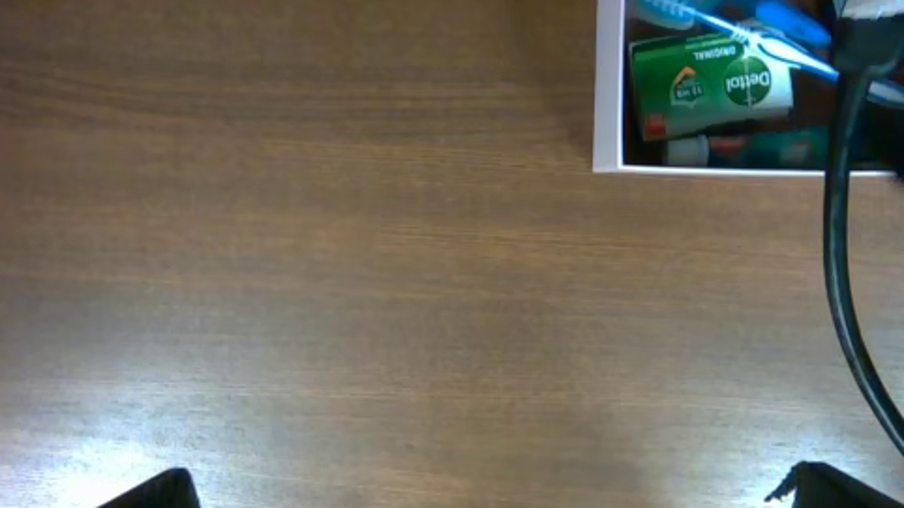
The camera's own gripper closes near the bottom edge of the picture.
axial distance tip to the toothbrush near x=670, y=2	30 cm
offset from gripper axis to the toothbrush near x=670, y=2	right 9 cm, up 6 cm
